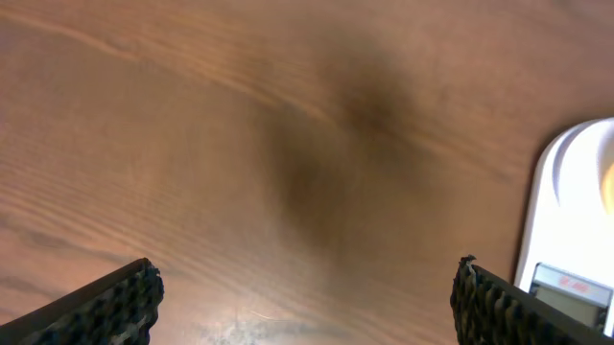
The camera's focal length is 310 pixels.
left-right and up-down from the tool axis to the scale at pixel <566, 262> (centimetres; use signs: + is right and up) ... [22.1, -11.3]
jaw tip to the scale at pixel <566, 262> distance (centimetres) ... 28.2
